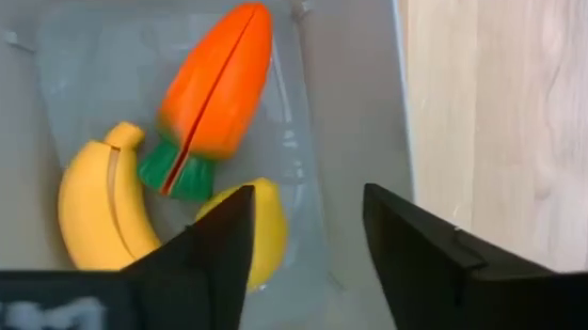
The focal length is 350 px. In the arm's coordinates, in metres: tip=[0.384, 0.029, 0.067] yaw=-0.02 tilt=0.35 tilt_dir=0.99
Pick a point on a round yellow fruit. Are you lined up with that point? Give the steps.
Round yellow fruit: at (268, 229)
Where the gripper would land: (271, 167)
Error right in the picture ≈ -0.008 m
Error up in the picture ≈ -0.018 m
Picture right, in the arm's axes = (cos(yaw), sin(yaw)) = (cos(-0.02), sin(-0.02)) = (1.000, -0.020)
Picture up, in the arm's axes = (-sin(yaw), cos(yaw)) = (0.020, 1.000)
Move = error right · picture right + error up · picture up = -0.008 · (1.000, -0.020) + (-0.018) · (0.020, 1.000) = (-0.008, -0.018) m
New position = tip + move = (0.384, 0.029) + (-0.008, -0.018) = (0.376, 0.011) m
Length of the move = √((-0.008)² + (-0.018)²) = 0.01970 m
Lined up (within 0.02 m)? 0.01970 < 0.02, so yes
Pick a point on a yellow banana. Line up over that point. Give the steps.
Yellow banana: at (102, 211)
Where the gripper would land: (271, 167)
Error right in the picture ≈ -0.070 m
Error up in the picture ≈ -0.009 m
Picture right, in the arm's axes = (cos(yaw), sin(yaw)) = (cos(-0.02), sin(-0.02)) = (1.000, -0.020)
Picture up, in the arm's axes = (-sin(yaw), cos(yaw)) = (0.020, 1.000)
Move = error right · picture right + error up · picture up = -0.070 · (1.000, -0.020) + (-0.009) · (0.020, 1.000) = (-0.070, -0.008) m
New position = tip + move = (0.384, 0.029) + (-0.070, -0.008) = (0.314, 0.021) m
Length of the move = √((-0.070)² + (-0.008)²) = 0.070 m
Lined up to begin with (within 0.02 m)? 0.070 ≥ 0.02, so no
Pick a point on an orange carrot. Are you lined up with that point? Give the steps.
Orange carrot: at (216, 84)
Where the gripper would land: (271, 167)
Error right in the picture ≈ -0.028 m
Error up in the picture ≈ 0.037 m
Picture right, in the arm's axes = (cos(yaw), sin(yaw)) = (cos(-0.02), sin(-0.02)) = (1.000, -0.020)
Picture up, in the arm's axes = (-sin(yaw), cos(yaw)) = (0.020, 1.000)
Move = error right · picture right + error up · picture up = -0.028 · (1.000, -0.020) + 0.037 · (0.020, 1.000) = (-0.027, 0.038) m
New position = tip + move = (0.384, 0.029) + (-0.027, 0.038) = (0.357, 0.067) m
Length of the move = √((-0.027)² + 0.038²) = 0.047 m
Lined up (within 0.02 m)? 0.047 ≥ 0.02, so no
